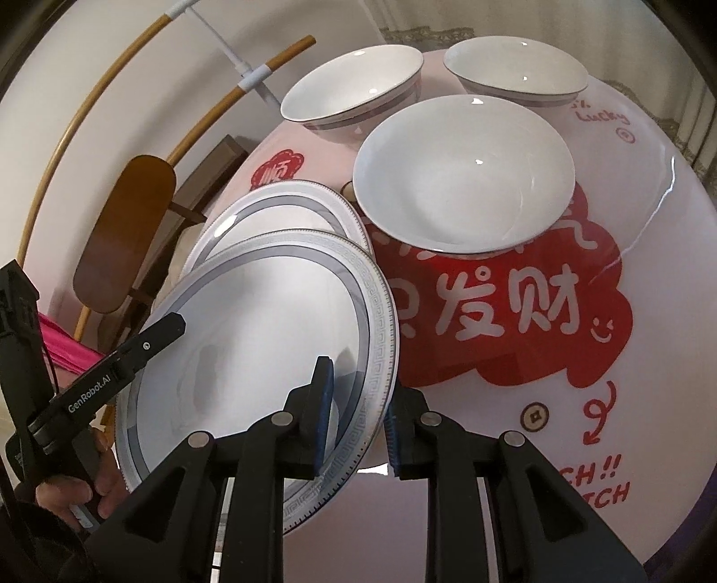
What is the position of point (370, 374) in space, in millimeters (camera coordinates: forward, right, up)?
(97, 7, -29)

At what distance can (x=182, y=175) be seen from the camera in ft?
3.693

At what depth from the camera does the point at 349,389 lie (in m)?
0.106

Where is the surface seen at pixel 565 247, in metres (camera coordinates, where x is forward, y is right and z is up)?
(0.134, 0.134, 0.030)

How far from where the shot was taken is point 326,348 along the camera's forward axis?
0.136m

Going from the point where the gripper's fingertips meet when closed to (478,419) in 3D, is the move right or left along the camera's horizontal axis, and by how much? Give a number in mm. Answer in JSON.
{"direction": "right", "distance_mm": 68}

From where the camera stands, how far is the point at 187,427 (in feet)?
0.477

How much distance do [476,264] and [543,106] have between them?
0.123 m

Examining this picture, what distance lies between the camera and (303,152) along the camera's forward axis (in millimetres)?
271

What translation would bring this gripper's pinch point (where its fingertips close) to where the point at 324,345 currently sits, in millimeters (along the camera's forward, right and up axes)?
(9, -15, 11)

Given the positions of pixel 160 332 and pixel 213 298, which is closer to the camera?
pixel 160 332

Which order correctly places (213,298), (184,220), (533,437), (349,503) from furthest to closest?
(184,220) → (213,298) → (349,503) → (533,437)

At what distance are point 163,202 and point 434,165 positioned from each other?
781 mm

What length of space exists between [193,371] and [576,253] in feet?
0.876

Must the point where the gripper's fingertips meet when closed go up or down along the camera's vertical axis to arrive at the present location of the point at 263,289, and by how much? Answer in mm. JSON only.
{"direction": "up", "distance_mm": 40}

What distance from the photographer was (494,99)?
4.73 inches

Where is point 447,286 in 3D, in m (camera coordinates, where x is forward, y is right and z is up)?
(0.162, 0.059, 0.005)

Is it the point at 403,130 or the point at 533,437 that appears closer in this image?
the point at 533,437

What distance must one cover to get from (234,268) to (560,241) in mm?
217

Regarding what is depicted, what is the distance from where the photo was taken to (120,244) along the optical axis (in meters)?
0.566

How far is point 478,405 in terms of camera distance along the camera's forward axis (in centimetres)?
13.2

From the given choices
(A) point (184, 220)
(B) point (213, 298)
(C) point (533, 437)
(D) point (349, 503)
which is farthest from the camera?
(A) point (184, 220)

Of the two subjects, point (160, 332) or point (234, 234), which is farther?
point (234, 234)

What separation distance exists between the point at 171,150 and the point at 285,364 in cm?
140.6

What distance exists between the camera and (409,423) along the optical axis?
7.6 cm

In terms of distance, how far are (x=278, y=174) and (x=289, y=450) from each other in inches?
10.99

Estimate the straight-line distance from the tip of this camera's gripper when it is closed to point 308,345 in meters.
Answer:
0.030
